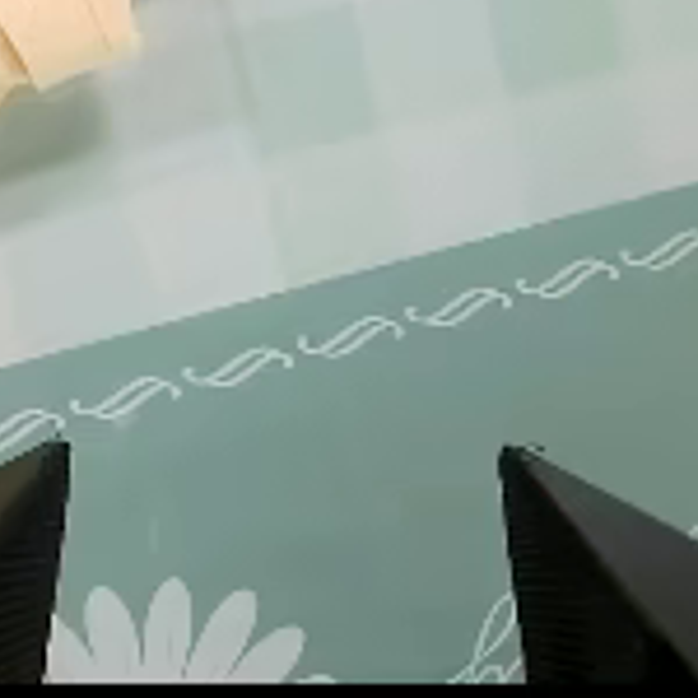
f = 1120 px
| lens-to-point at <369, 560> distance (inches) | 13.4 |
| lens-to-point at <504, 81> distance (inches) | 12.9 |
| lens-to-point at <118, 476> distance (inches) | 12.7 |
| lens-to-point at <644, 579> distance (inches) | 3.5 |
